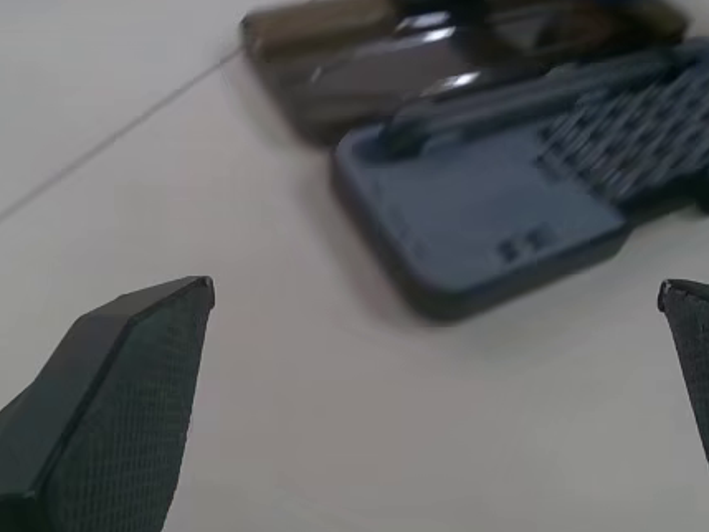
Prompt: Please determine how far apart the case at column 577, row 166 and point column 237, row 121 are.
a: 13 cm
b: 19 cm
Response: a

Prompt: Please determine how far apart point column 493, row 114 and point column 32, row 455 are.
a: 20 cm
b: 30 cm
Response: a

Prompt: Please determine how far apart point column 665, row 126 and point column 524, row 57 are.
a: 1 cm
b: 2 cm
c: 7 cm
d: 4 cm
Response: c

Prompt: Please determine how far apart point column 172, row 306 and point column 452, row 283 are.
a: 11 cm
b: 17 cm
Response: a

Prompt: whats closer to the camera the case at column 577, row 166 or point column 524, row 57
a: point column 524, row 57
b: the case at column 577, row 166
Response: b

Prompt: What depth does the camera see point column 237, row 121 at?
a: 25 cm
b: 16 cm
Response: a

